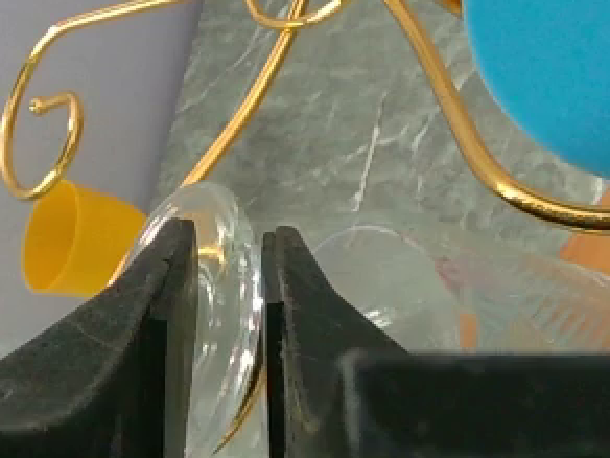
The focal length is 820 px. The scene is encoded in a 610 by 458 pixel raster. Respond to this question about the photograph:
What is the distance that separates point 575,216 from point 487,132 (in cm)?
43.8

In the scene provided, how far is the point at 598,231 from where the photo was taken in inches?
4.53

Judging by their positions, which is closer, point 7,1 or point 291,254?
point 291,254

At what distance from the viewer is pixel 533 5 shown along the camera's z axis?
0.386ft

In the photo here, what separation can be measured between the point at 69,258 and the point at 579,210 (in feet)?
1.643

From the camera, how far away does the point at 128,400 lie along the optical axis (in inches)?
2.74

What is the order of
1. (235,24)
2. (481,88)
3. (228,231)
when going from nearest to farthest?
(228,231), (481,88), (235,24)

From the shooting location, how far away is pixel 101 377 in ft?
0.248

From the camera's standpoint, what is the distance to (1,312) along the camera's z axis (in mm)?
755

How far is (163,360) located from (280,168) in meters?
0.605

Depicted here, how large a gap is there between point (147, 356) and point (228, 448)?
1.947 feet

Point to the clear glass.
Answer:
(228, 218)

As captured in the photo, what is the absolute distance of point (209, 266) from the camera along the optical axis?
0.153m

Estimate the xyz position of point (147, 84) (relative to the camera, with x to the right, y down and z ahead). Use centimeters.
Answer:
(-16.2, -14.8, 82.6)

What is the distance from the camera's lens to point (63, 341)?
0.090 m

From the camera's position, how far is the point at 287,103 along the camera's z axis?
69.7 centimetres

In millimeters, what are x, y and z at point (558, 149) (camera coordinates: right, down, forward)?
(34, -11, 110)

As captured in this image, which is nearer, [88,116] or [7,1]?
[7,1]
